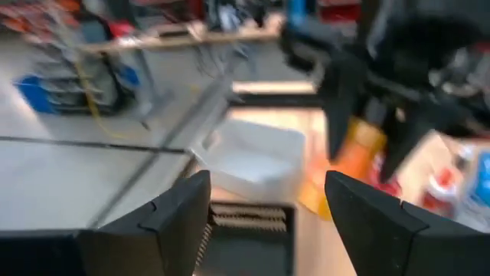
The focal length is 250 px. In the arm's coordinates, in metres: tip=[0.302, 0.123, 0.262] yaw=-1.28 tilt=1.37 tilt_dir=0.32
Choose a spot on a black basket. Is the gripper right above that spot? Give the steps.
Black basket: pixel (247, 245)
Spot straight below the gripper: below the image
Gap right in the image ≈ -0.046 m
Gap up in the image ≈ 0.159 m
Image right, in the arm's axes = (cos(yaw), sin(yaw)) = (cos(-1.28), sin(-1.28)) = (0.287, -0.958)
Image up, in the arm's axes = (-sin(yaw), cos(yaw)) = (0.958, 0.287)
Move = gap right × image right + gap up × image up = -0.046 × (0.287, -0.958) + 0.159 × (0.958, 0.287) = (0.139, 0.090) m
Goal = tip + move = (0.302, 0.123) + (0.139, 0.090) = (0.441, 0.213) m
Length of the move = √(0.139² + 0.090²) = 0.166 m
Lined up (within 0.02 m)? 0.166 ≥ 0.02, so no
